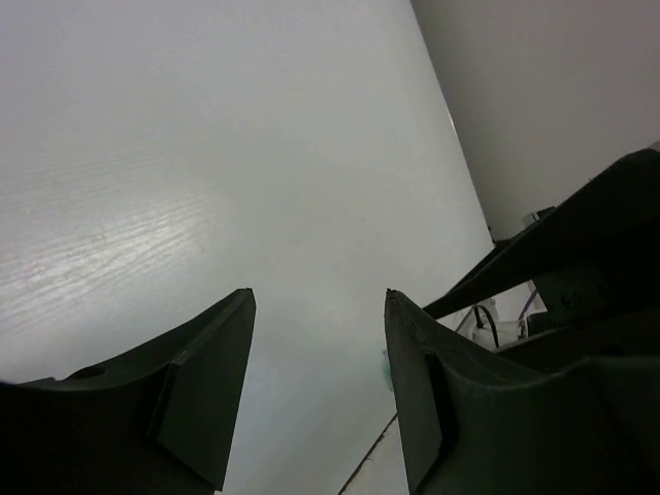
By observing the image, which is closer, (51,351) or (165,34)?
(51,351)

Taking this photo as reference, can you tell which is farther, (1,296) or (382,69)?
(382,69)

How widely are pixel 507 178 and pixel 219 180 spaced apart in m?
0.684

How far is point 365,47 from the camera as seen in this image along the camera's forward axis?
1.972 feet

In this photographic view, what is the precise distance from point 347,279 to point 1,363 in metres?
0.319

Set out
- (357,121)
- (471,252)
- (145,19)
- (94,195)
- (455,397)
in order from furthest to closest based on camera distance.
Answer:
(471,252), (357,121), (145,19), (94,195), (455,397)

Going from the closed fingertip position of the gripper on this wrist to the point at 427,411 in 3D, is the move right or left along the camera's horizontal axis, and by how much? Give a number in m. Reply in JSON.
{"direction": "right", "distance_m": 0.026}

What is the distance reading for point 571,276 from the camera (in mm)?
186

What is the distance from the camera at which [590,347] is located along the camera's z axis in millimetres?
150

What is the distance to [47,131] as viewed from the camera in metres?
0.275

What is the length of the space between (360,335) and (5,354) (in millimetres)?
330

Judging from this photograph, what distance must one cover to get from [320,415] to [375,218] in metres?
0.256

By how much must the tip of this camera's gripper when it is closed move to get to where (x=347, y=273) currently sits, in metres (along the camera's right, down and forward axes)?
(0.022, 0.012, 0.326)

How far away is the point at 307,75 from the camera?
491 mm

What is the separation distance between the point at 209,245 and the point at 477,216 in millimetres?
589

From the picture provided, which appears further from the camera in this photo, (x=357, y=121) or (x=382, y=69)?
(x=382, y=69)

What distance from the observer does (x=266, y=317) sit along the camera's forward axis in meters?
0.381

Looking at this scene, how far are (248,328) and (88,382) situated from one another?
7.8cm

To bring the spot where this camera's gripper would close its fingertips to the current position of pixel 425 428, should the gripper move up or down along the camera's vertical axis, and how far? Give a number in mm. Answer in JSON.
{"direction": "down", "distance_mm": 20}

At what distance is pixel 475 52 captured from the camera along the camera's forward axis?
2.613 ft

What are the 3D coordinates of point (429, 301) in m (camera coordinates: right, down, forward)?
(0.142, 0.080, 0.600)

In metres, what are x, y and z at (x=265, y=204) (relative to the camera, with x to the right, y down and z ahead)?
(-0.068, -0.043, 0.405)

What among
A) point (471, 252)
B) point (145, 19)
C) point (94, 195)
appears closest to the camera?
point (94, 195)

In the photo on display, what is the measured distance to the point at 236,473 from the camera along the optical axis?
13.00 inches

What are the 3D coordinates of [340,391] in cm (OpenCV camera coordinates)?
(0.7, 15.4, 43.4)

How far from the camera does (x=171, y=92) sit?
351 mm

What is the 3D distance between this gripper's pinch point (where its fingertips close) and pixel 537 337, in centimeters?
9.2
